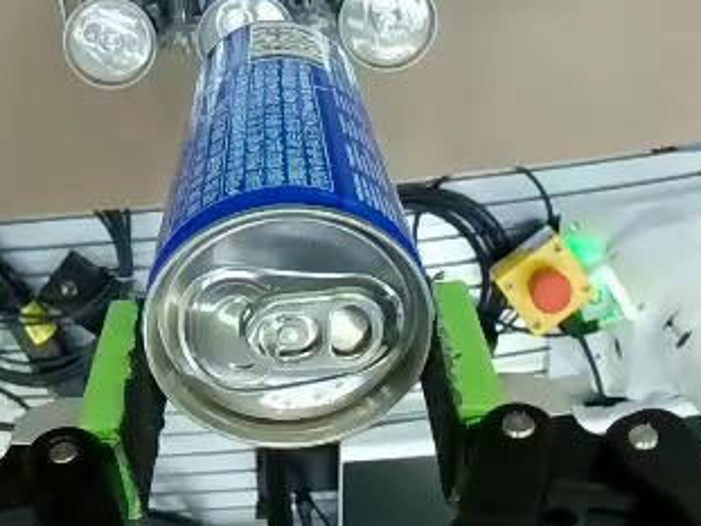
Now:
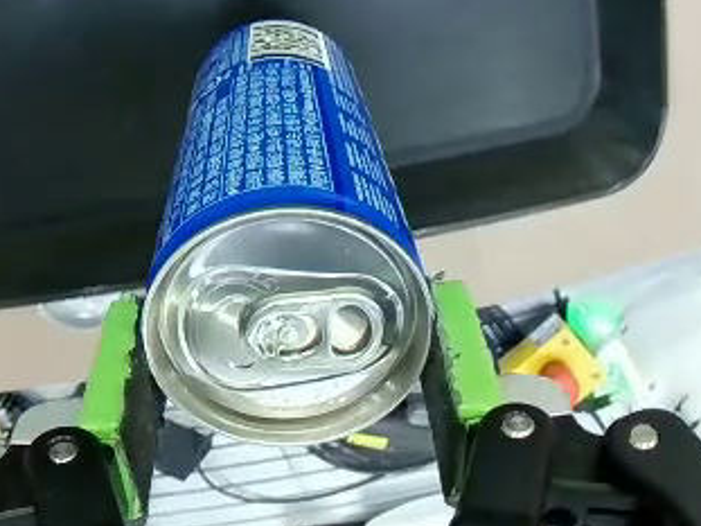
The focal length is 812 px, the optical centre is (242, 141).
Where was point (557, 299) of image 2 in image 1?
[548, 211]
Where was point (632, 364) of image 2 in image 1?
[622, 288]
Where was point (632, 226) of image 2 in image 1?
[633, 110]
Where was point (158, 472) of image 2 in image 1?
hidden
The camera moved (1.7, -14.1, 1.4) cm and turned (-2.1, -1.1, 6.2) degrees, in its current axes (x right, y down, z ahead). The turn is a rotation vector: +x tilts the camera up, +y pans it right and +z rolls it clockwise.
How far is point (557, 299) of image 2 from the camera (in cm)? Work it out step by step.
Match in image 1: (548, 211)
Lens distortion: too large to triangulate
Depth by eye ~ 75.0 cm
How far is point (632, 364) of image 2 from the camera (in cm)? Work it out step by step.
Match in image 1: (622, 288)
Lens distortion: too large to triangulate
Depth by eye ~ 71.0 cm
